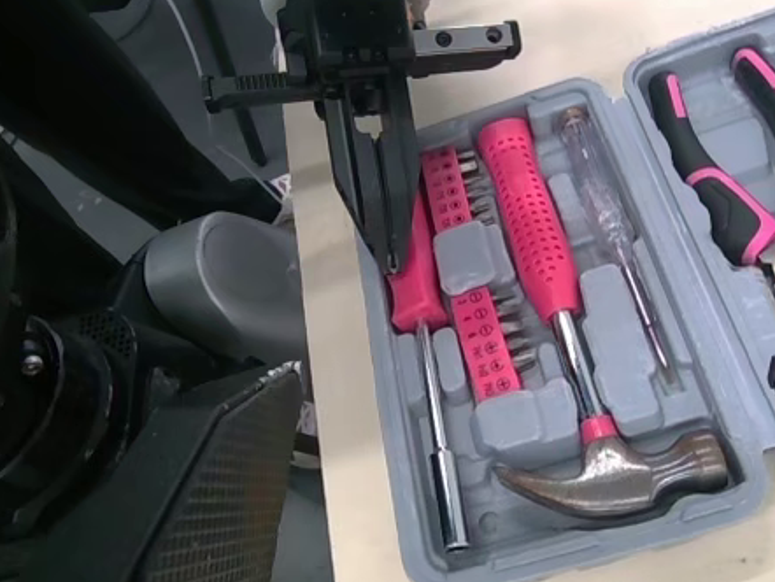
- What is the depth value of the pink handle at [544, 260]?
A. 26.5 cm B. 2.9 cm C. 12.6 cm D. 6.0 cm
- A. 26.5 cm
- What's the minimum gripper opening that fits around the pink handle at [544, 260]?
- 2.0 cm
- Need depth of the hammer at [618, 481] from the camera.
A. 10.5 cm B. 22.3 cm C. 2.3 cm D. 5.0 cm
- B. 22.3 cm
